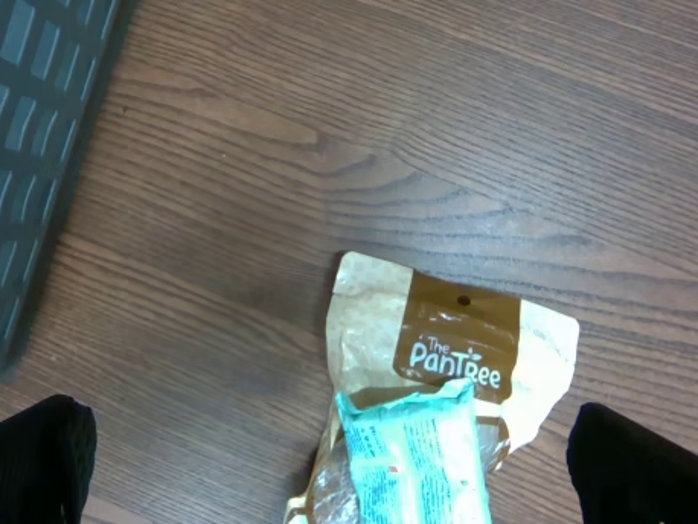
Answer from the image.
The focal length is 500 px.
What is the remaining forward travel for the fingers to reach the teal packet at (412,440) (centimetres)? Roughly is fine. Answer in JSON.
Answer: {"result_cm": 12}
